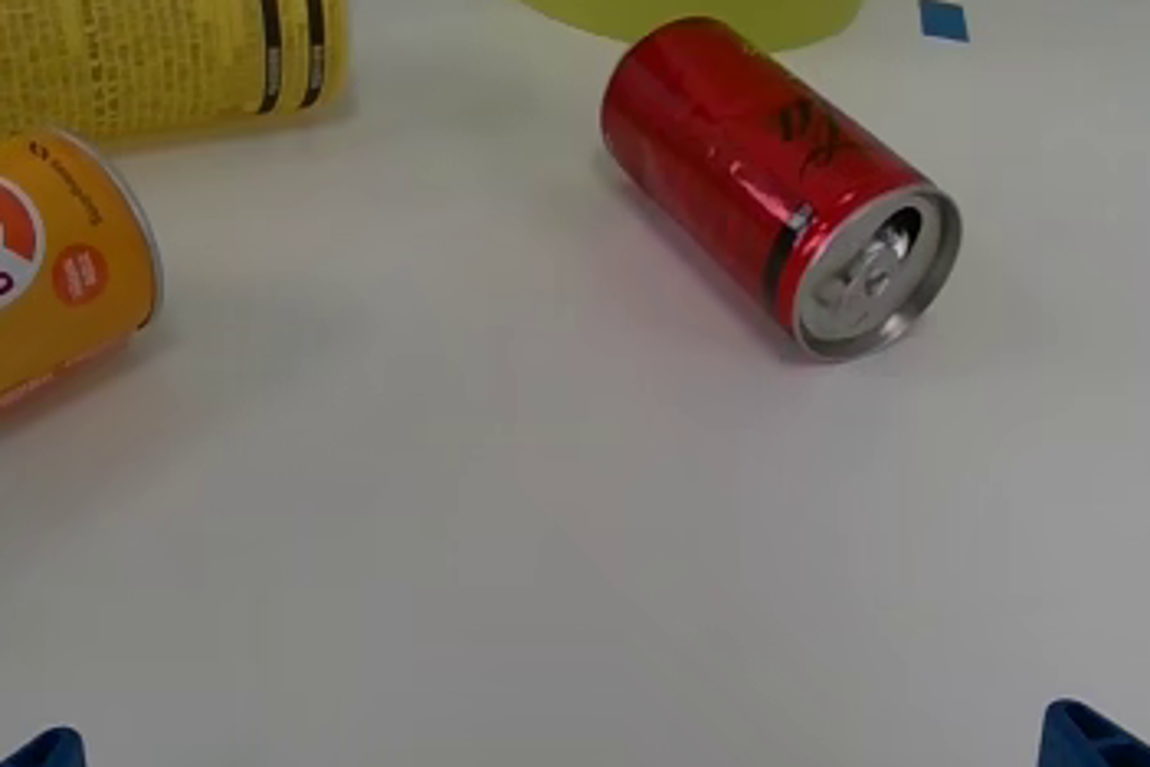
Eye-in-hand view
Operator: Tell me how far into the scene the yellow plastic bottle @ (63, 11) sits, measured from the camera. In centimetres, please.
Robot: about 34.1 centimetres
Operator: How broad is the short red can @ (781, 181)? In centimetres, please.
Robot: about 5.1 centimetres
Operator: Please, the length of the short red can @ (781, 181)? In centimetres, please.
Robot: about 11.1 centimetres
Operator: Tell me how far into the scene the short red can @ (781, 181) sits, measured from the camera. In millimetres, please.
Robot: about 324 millimetres
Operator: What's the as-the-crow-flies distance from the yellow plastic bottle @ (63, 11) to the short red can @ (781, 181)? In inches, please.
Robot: about 7.7 inches
